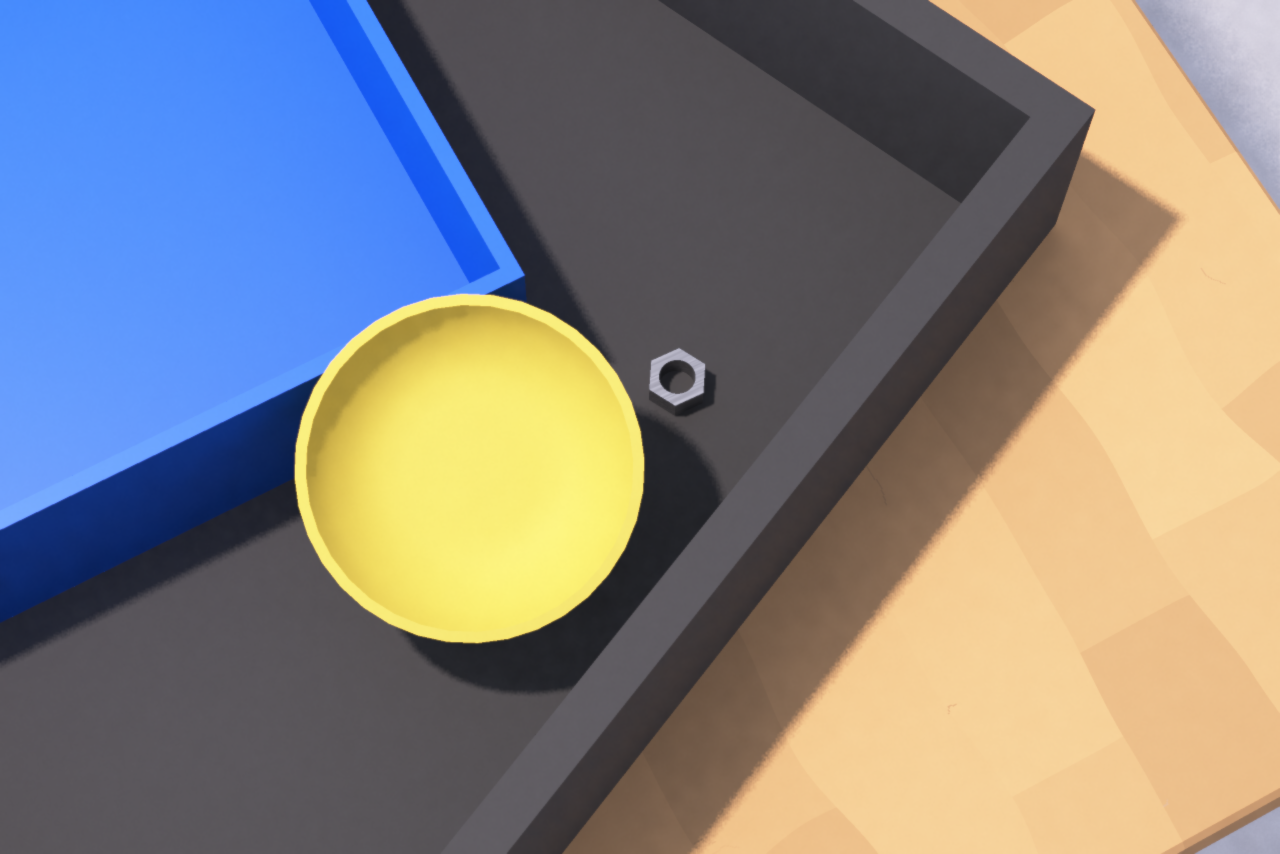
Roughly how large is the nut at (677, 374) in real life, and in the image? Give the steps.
Physical span ≈ 2.0 cm
Edge pixels: (674, 415), (679, 348)
Apparent span = sqrt((679 - 674)^2 + (415 - 348)^2) = 67 px
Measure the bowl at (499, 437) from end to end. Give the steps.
Physical span ≈ 9.5 cm
Edge pixels: (346, 591), (592, 345)
Apparent span = sqrt((592 - 346)^2 + (591 - 345)^2) = 348 px
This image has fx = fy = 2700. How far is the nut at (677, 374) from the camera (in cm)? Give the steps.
Depth = focal length * physical span / apparent span = 2700 * 2.0 / 67 = 80.6 cm
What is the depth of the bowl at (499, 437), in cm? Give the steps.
Depth = focal length * physical span / apparent span = 2700 * 9.5 / 348 = 73.7 cm
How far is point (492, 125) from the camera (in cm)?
84.1
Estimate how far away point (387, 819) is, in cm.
76.1
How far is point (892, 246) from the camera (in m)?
0.827
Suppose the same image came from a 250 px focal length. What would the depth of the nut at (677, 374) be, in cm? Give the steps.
Depth = focal length * physical span / apparent span = 250 * 2.0 / 67 = 7.5 cm
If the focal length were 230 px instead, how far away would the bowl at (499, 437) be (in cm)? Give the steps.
Depth = focal length * physical span / apparent span = 230 * 9.5 / 348 = 6.3 cm
